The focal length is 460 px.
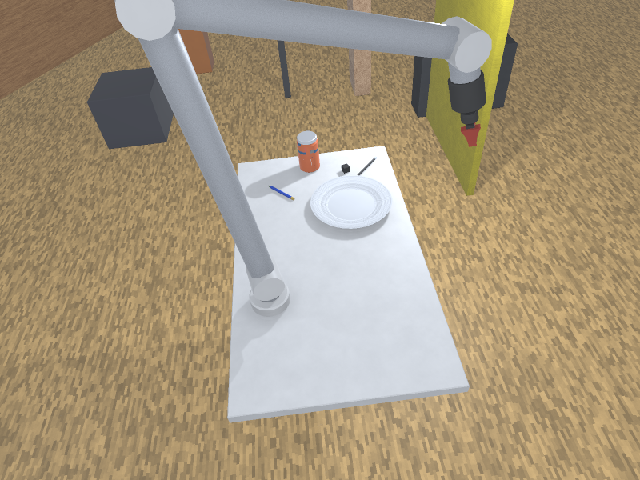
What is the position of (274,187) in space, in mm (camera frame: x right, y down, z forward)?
(-154, -178, 1579)

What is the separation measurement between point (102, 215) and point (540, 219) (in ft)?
7.987

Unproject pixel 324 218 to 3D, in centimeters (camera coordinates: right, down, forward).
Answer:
(1.4, -6.6, 143.9)

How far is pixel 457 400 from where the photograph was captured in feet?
5.802

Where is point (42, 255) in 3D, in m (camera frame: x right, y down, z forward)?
(-1.499, 0.084, 2.501)

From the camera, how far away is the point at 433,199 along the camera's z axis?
258.6 cm

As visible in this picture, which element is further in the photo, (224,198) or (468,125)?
(468,125)

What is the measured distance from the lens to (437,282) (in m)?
2.173

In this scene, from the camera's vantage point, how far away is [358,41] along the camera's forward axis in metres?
0.824

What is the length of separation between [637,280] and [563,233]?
0.383 metres

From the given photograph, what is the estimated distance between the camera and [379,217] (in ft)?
4.673

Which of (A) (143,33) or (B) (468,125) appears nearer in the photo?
(A) (143,33)

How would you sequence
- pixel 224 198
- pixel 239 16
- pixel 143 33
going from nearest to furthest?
pixel 143 33 → pixel 239 16 → pixel 224 198

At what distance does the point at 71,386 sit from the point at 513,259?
2.056m

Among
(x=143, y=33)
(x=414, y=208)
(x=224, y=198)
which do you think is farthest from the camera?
(x=414, y=208)

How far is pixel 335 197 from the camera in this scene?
1528 mm

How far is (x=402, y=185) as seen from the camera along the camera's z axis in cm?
269.4

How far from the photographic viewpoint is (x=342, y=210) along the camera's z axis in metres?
1.478

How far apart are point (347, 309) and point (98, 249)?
5.949 ft

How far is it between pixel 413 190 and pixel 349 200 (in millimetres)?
1236

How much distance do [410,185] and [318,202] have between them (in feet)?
4.309

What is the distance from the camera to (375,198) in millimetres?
1506

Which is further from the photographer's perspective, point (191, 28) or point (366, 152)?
point (366, 152)
